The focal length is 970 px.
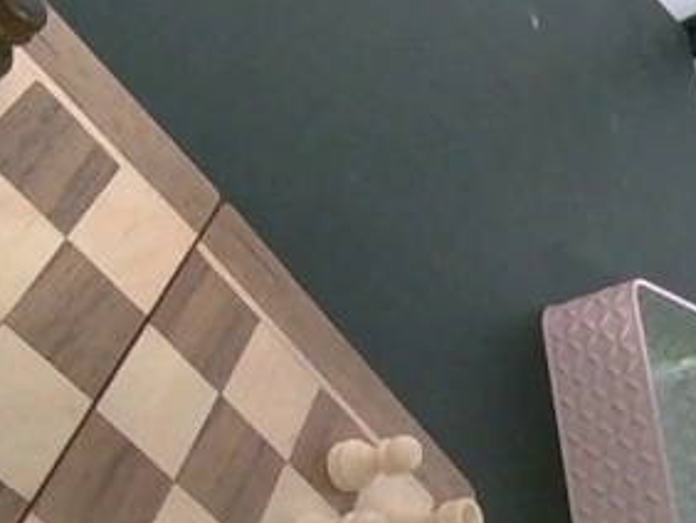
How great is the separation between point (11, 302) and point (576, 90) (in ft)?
1.52

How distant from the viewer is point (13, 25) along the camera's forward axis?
22.5 centimetres

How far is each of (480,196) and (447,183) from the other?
2.9cm

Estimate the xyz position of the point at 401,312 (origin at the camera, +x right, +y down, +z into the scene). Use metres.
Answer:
(0.021, 0.021, 0.388)

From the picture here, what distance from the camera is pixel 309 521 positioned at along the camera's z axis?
264mm

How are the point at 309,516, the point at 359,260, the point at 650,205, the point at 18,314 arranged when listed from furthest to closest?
the point at 650,205, the point at 359,260, the point at 309,516, the point at 18,314

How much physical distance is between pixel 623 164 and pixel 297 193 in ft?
1.14

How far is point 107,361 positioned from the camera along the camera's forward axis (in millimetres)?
238

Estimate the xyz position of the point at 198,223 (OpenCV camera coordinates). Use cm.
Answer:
(-4.2, -1.0, 27.9)

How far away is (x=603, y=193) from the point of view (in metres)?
0.60

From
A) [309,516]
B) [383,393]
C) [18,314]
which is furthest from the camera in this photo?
[383,393]

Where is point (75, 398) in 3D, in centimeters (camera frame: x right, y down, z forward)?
(-6.4, 3.2, 22.7)

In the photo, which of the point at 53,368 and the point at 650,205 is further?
the point at 650,205

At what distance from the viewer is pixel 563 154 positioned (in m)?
0.57

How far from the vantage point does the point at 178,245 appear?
0.27 m

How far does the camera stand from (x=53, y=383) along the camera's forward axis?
0.735ft

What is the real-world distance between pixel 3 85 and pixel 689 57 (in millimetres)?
731

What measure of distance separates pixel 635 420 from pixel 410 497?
163 millimetres

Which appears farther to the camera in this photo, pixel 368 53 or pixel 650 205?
pixel 650 205

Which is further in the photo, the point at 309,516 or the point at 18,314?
the point at 309,516

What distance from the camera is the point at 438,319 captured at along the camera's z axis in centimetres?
40.7

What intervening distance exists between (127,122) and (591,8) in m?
0.50

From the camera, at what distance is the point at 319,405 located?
0.29 metres
